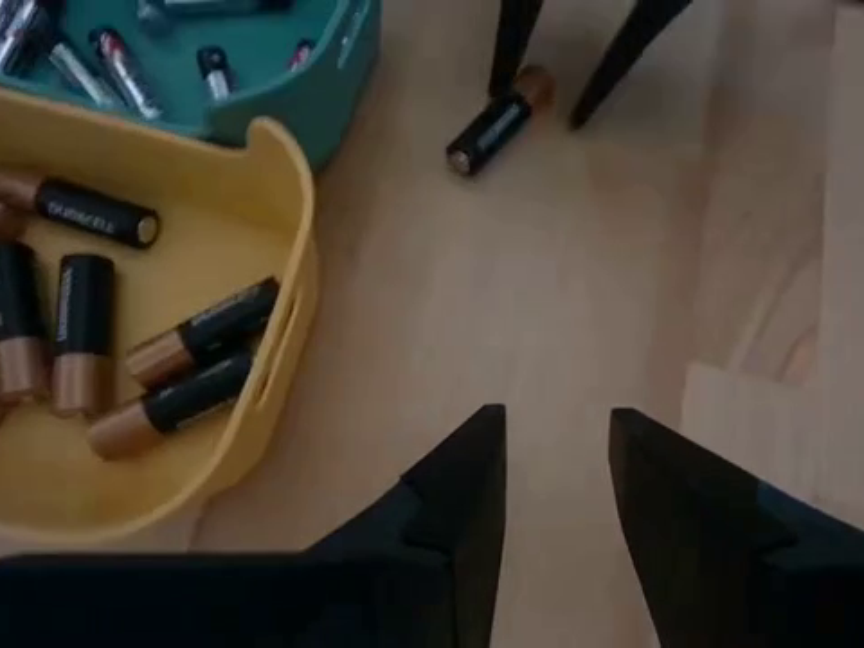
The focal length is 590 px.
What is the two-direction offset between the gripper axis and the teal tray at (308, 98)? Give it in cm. 6.5cm left; 6.1cm up
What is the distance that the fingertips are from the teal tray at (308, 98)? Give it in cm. Around 11.9cm
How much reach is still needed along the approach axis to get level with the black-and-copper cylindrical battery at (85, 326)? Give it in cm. Around 6.1cm
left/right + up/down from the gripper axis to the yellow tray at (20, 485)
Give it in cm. 14.6cm left; 4.1cm down
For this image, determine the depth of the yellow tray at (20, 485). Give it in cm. Around 16.3cm
